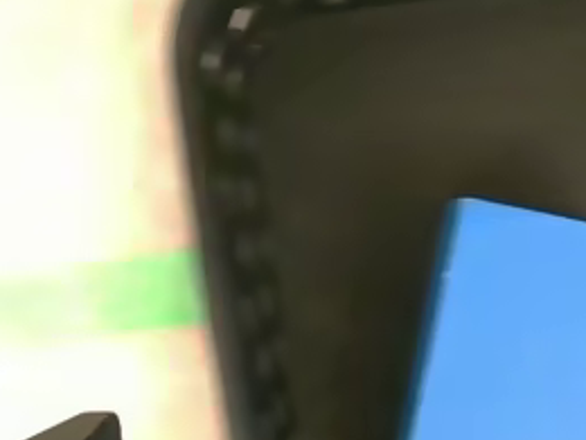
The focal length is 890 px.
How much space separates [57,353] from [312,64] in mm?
95

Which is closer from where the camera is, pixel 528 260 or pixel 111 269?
pixel 528 260

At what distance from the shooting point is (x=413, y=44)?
8.52 inches

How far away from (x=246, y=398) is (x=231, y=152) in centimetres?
5.3

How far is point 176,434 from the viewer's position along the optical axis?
223 millimetres

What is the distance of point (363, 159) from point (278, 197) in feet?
0.075

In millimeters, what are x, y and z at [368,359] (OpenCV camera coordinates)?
(19, 35, 218)

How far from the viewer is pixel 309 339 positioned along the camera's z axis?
0.718ft

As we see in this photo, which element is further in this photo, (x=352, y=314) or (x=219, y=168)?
(x=352, y=314)

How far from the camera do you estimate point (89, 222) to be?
0.223 meters

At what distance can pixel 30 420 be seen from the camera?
0.737 ft

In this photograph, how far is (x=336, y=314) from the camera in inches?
8.60

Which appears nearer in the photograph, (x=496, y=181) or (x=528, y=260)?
(x=528, y=260)

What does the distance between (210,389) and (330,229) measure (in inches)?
1.99

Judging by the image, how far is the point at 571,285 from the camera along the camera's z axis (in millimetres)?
172

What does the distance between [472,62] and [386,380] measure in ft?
0.264

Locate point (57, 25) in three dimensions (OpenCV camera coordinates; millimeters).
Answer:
(-56, -46, 222)

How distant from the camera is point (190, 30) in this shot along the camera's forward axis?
164 millimetres

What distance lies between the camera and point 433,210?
0.216 metres

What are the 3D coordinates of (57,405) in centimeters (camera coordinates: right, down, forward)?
(-5.9, 4.7, 22.4)

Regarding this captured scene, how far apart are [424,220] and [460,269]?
4.5 cm
